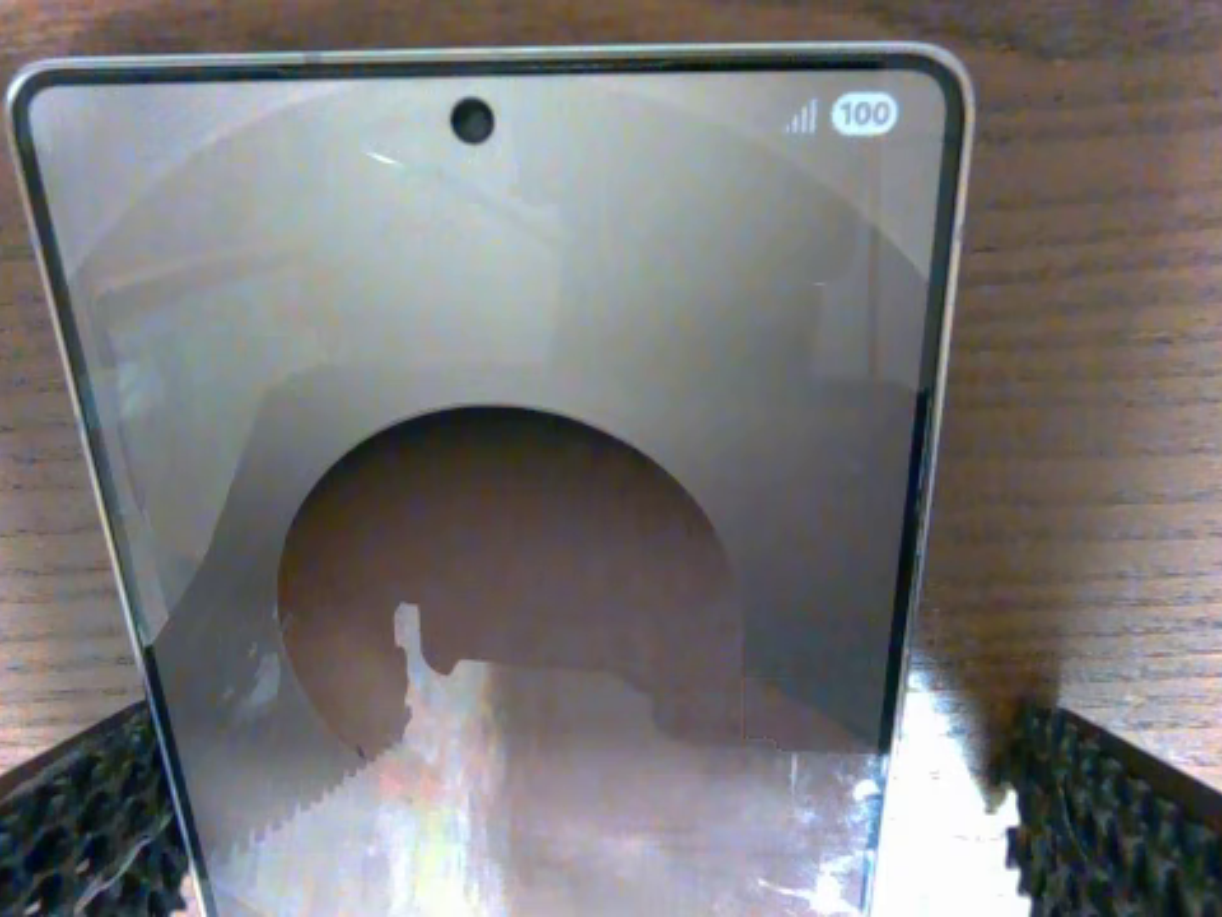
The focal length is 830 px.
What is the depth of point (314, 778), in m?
0.096
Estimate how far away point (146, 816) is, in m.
0.085
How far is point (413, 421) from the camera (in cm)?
8.1
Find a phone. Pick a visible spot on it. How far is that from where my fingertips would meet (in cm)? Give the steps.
Where the fingertips would meet: pixel (621, 753), depth ≈ 9.5 cm
Phone: pixel (502, 304), depth ≈ 7.7 cm
Forward = object depth - fingertip depth = 7.7 - 9.5 = -1.8 cm
Right of the fingertips ≈ -1.1 cm
Down from the fingertips ≈ -4.8 cm
Distance = √(forward² + right² + down²) = √((-1.8)² + (-1.1)² + (-4.8)²) = 5.2 cm
